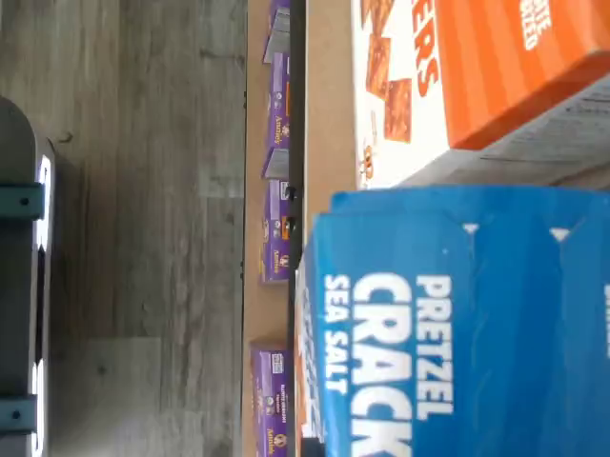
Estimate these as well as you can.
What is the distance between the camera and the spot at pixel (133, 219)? 40.1 in
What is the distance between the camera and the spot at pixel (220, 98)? 42.3 in
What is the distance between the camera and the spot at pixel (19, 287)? 26.2 in
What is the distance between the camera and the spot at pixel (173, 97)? 41.7 in
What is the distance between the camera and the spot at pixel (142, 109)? 41.2 in
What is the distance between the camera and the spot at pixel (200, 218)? 41.0 in
